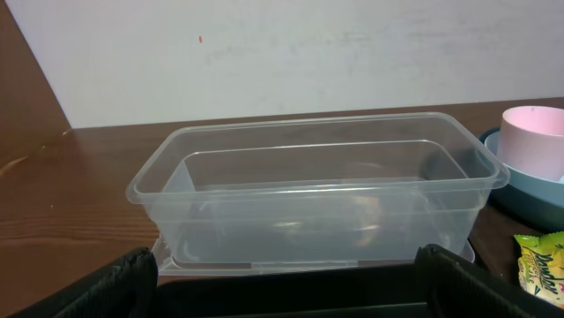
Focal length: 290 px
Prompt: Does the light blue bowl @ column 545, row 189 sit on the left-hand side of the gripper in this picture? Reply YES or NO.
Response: NO

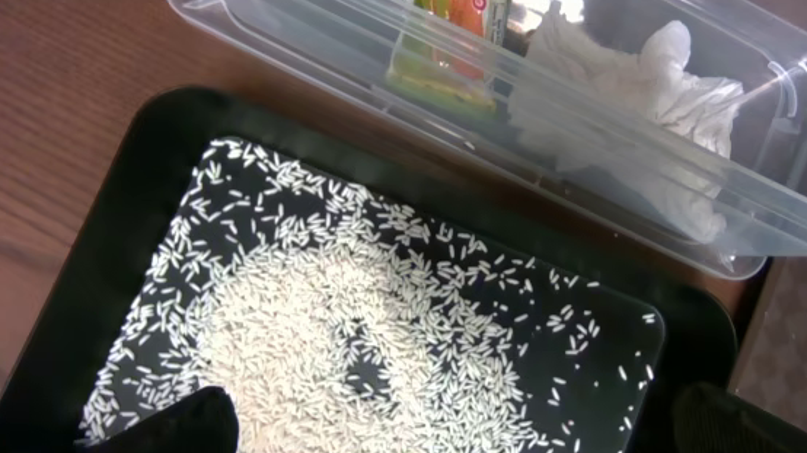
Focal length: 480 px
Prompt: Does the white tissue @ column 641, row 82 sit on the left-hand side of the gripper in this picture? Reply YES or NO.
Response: NO

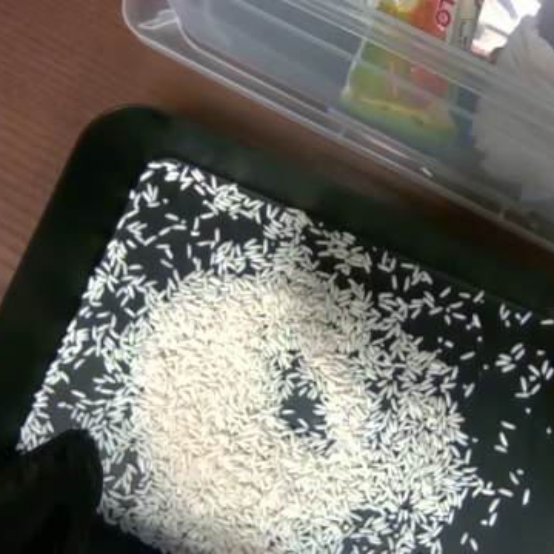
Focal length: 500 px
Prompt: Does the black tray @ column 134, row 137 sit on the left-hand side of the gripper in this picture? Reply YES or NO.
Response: YES

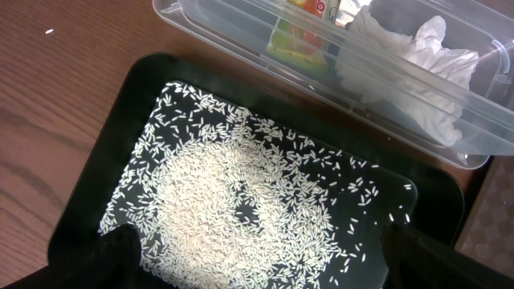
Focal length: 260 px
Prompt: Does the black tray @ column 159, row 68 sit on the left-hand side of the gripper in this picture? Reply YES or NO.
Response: YES

